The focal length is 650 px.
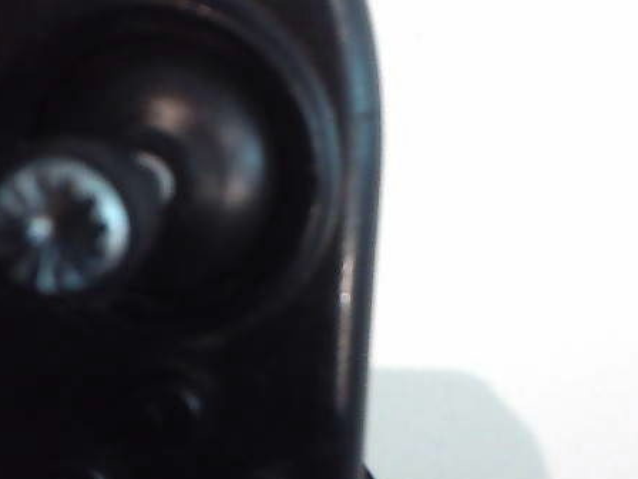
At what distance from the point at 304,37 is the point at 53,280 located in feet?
0.108

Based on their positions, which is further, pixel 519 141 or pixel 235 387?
pixel 519 141

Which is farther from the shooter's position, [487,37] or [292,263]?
[487,37]

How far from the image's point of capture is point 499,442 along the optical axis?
0.364 ft

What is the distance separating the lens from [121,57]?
63 millimetres

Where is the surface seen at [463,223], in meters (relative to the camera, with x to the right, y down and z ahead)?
(0.022, -0.002, 0.099)

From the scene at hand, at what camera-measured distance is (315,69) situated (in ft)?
0.205

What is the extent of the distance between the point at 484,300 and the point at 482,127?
2.7cm

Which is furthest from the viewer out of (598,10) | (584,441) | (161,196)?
(584,441)

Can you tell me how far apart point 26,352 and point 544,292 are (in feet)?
0.243

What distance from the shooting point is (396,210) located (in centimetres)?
9.8

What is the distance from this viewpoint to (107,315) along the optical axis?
2.63 inches

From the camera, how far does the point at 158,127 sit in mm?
64

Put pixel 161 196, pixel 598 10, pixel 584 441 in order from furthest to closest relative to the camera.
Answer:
pixel 584 441
pixel 598 10
pixel 161 196

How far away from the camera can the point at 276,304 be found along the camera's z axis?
0.068 meters

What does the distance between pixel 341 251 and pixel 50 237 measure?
0.028m

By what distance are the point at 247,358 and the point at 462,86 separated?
0.050 m

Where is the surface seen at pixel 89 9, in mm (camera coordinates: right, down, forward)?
(-22, -22, 61)

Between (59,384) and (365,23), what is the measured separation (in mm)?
50

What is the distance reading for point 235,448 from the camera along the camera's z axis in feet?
0.231

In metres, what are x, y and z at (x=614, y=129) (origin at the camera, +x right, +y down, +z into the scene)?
(0.041, -0.015, 0.094)

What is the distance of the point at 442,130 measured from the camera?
94mm
